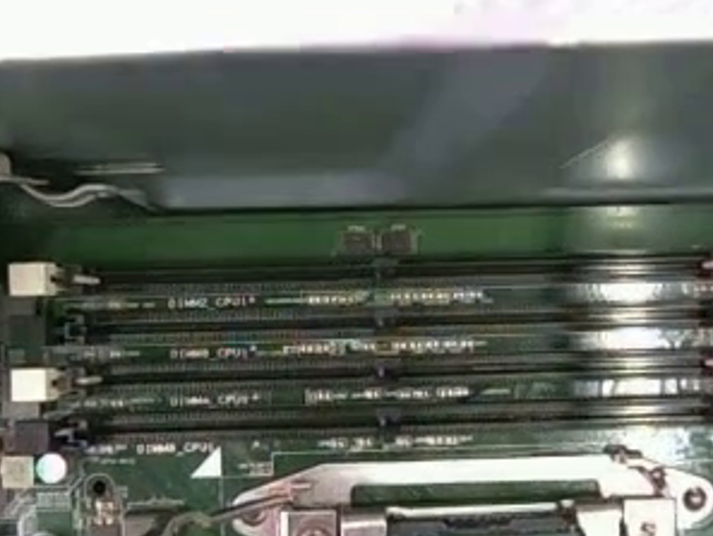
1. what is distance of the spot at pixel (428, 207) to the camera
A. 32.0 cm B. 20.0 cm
B
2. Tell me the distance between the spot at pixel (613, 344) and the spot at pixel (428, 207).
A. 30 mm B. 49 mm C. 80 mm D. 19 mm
B
